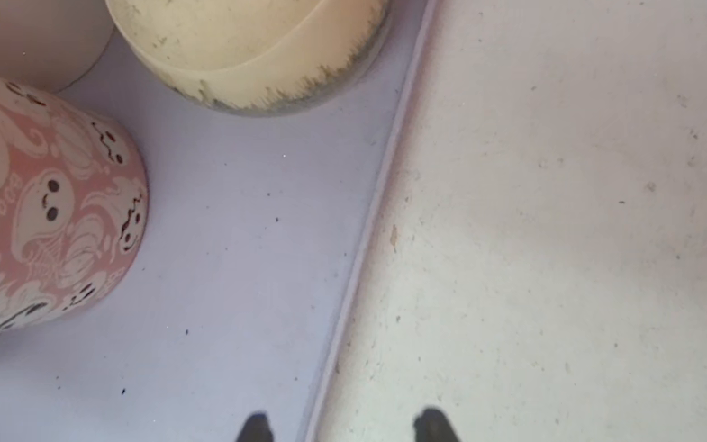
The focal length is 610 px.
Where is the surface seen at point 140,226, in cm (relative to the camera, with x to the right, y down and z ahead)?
(-8.9, 0.0, 25.5)

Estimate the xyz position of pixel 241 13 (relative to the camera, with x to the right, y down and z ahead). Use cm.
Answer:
(-3.2, -5.5, 16.4)

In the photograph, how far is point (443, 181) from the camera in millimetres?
231

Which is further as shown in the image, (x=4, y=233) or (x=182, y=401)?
(x=182, y=401)

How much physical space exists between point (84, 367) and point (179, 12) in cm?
15.9

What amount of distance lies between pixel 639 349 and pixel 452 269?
65 millimetres

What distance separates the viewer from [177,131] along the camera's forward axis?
257mm

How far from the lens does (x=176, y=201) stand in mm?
256

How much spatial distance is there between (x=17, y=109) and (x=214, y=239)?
89 millimetres

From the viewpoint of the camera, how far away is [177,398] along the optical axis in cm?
25.1

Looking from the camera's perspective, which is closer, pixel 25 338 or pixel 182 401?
pixel 182 401

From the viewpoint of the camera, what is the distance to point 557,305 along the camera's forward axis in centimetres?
22.1

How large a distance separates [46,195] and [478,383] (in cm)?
15.7

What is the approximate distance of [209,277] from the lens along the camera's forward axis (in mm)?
250

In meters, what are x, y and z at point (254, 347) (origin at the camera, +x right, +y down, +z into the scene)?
(-0.039, 0.043, 0.244)

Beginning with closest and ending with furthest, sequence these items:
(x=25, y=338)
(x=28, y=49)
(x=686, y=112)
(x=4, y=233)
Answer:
(x=4, y=233), (x=686, y=112), (x=28, y=49), (x=25, y=338)

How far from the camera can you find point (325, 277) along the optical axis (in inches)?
9.37

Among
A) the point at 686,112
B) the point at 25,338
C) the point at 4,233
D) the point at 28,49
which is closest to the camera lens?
the point at 4,233

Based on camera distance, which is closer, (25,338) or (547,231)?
(547,231)

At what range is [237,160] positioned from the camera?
0.819 ft

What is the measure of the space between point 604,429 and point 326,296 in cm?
10.2

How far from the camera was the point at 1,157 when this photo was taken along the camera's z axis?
17.7 centimetres

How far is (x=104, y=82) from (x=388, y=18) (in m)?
0.141
